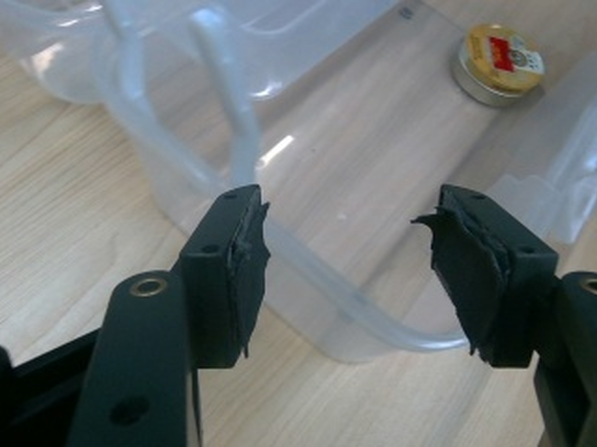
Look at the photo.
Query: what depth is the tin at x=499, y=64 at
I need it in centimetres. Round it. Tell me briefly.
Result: 31 centimetres, roughly.
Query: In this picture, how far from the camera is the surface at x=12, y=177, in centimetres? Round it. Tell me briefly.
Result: Estimated at 24 centimetres.
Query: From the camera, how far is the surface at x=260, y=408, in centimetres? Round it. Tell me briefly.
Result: Roughly 21 centimetres from the viewpoint.
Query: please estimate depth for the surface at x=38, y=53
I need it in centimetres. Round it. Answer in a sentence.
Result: The camera is 28 centimetres from the surface at x=38, y=53.
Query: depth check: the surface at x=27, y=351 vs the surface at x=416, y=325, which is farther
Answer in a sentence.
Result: The surface at x=416, y=325 is the farther one.
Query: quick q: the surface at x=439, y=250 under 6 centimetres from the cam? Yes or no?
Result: no
